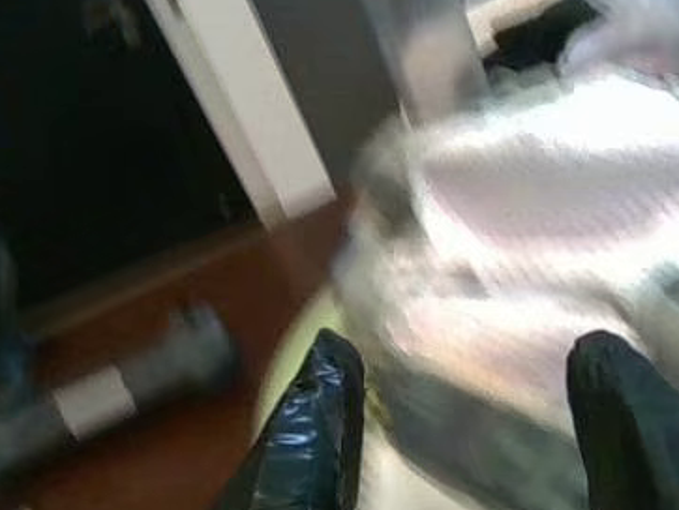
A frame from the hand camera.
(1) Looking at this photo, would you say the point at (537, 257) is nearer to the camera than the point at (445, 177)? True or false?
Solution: true
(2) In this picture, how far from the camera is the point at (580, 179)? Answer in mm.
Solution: 195 millimetres
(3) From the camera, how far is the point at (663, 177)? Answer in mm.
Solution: 183 millimetres
